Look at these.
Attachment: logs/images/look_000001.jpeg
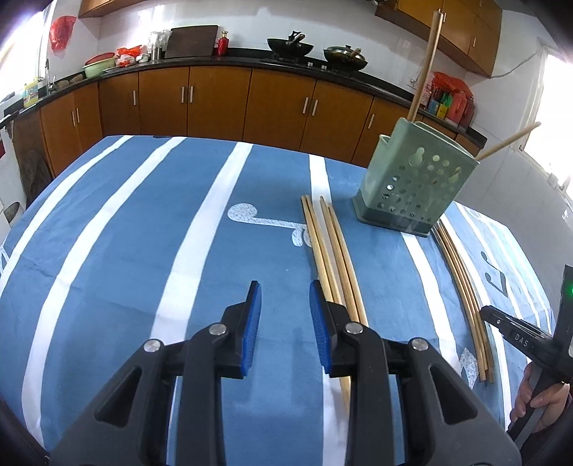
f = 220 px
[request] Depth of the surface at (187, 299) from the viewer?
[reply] 15.9 cm.
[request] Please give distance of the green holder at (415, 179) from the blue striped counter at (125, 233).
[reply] 33.2 cm.
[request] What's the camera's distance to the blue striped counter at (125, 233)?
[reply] 18.8 cm.
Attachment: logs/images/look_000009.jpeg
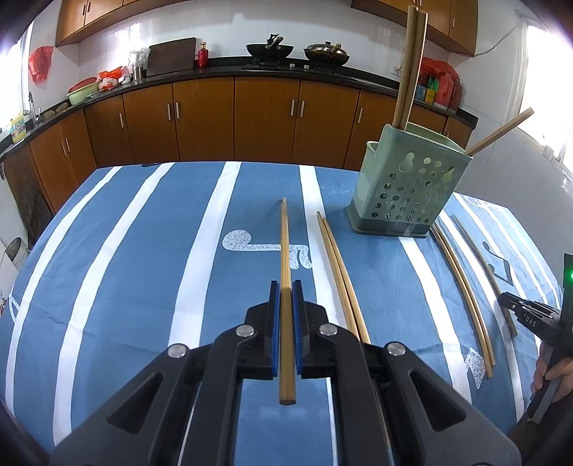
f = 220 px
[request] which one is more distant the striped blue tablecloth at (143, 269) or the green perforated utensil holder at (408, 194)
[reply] The green perforated utensil holder.
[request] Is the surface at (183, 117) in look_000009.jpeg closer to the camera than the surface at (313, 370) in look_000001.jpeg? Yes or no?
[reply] No.
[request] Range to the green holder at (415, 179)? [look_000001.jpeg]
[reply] 22.4 cm.
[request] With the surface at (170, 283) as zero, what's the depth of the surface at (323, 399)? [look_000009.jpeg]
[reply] -6.1 cm.
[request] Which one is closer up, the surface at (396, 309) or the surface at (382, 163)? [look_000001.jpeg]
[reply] The surface at (396, 309).
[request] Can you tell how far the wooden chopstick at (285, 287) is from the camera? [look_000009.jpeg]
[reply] 12.2 cm.
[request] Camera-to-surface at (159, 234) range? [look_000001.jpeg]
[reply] 19.8 cm.
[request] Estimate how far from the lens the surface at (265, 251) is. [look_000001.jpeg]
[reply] 21.2 cm.
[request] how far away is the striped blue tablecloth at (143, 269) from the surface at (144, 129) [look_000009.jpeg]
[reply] 139.0 cm.
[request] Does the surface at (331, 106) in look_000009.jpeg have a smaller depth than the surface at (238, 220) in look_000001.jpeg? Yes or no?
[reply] No.
